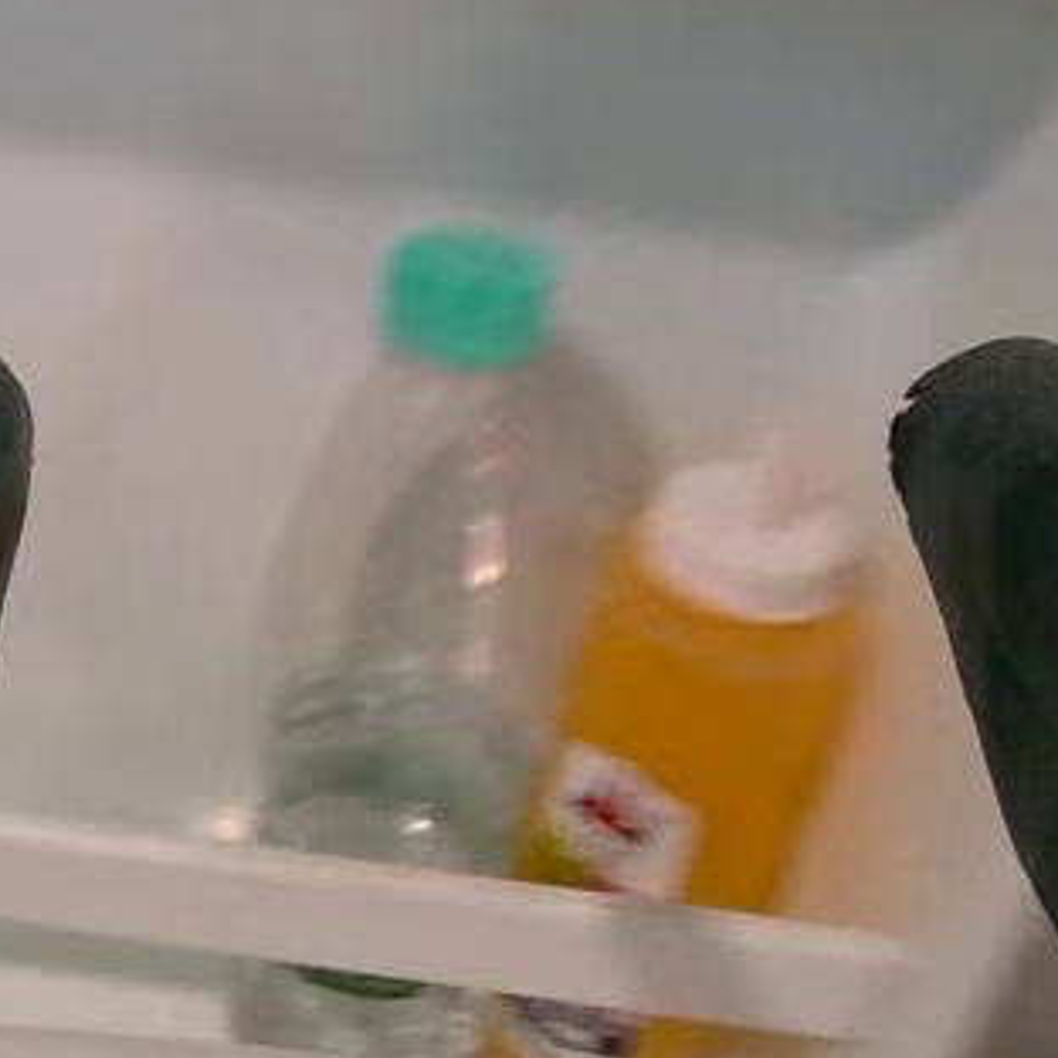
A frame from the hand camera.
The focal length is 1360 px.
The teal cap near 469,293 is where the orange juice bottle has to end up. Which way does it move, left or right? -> left
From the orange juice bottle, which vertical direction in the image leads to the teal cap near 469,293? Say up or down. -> up
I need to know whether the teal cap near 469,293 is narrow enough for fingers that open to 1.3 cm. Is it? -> no
